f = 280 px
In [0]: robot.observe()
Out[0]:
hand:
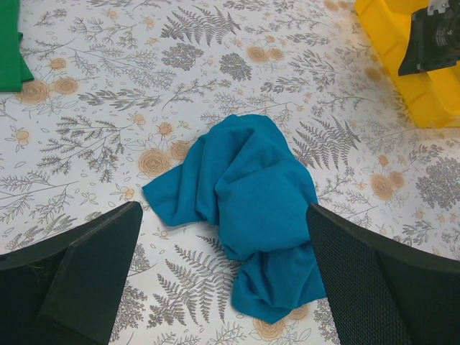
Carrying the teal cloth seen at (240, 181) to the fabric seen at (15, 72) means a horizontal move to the left in the frame.
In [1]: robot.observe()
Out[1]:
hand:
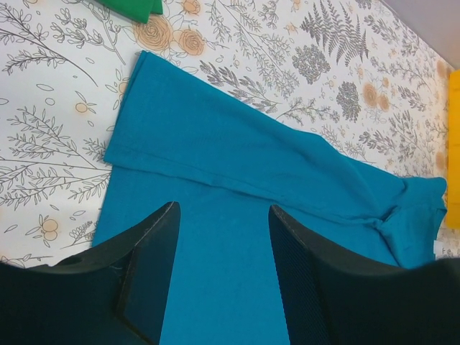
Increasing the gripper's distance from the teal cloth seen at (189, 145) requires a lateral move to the right.
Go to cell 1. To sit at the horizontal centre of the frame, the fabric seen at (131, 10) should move right.
